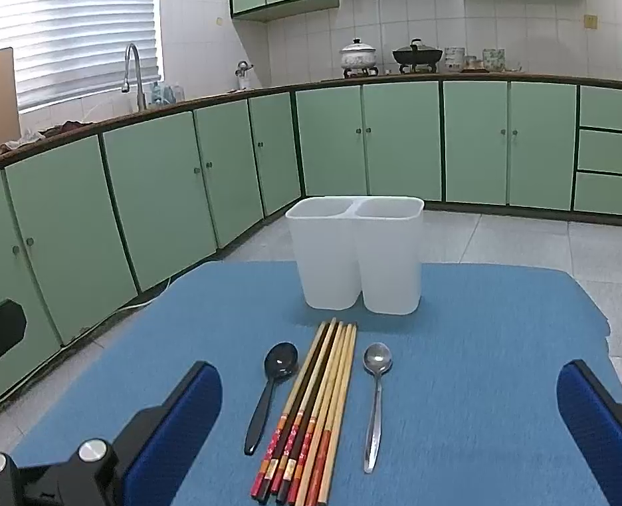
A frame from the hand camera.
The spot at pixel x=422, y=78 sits 2.000 metres from the camera.
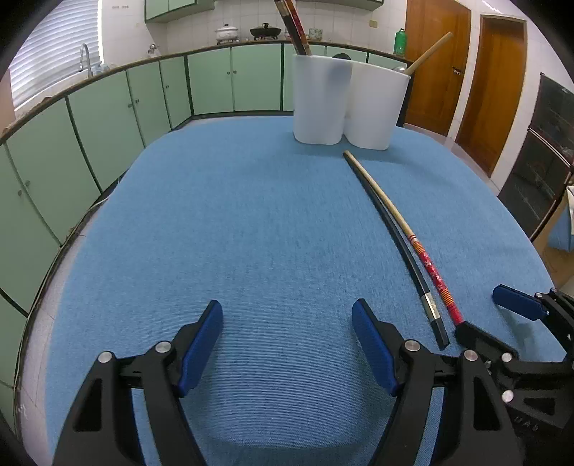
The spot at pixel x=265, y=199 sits 0.190 metres from the camera.
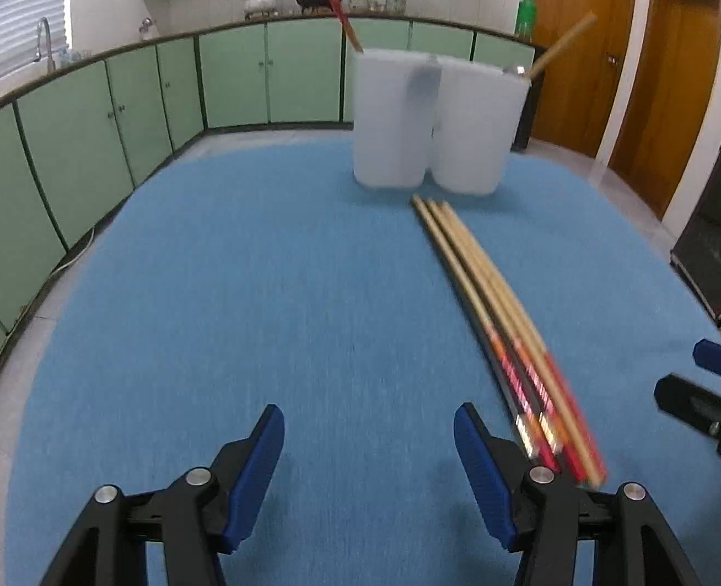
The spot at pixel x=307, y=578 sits 0.091 metres from the camera.
